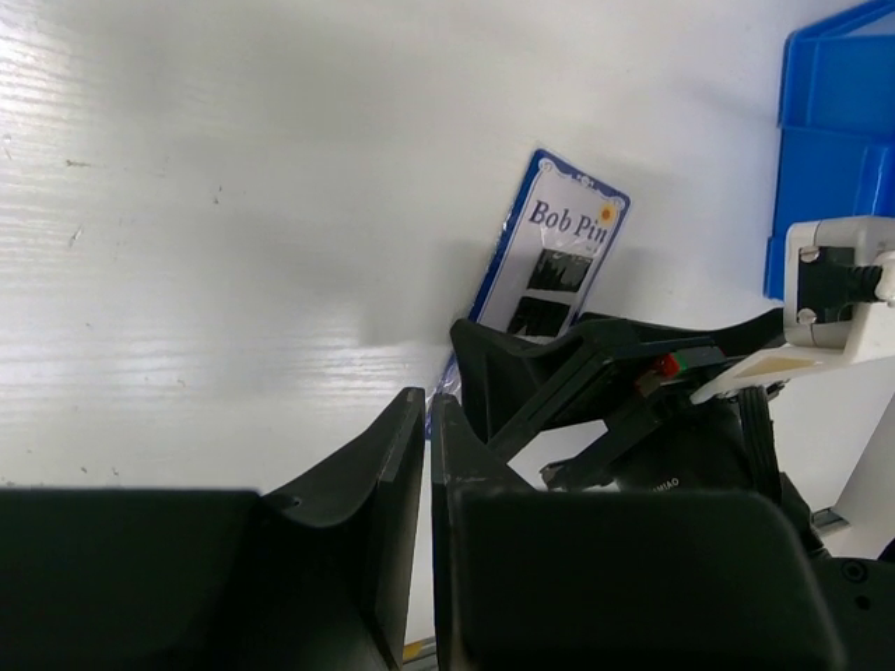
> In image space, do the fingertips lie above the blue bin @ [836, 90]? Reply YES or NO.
NO
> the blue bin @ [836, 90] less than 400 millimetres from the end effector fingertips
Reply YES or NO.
YES
